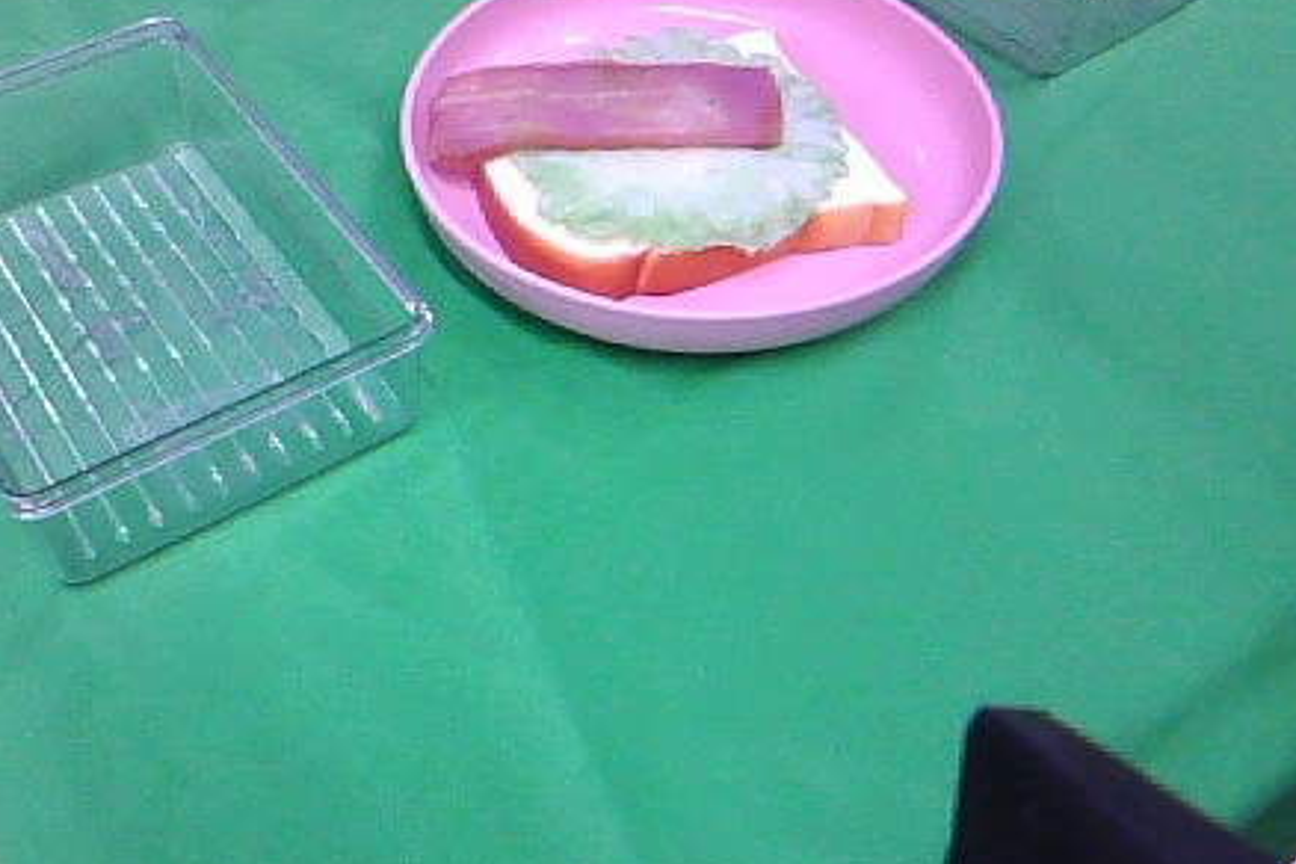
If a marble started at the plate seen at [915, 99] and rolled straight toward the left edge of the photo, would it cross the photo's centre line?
yes
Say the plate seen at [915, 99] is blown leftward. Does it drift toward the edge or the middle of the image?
the middle
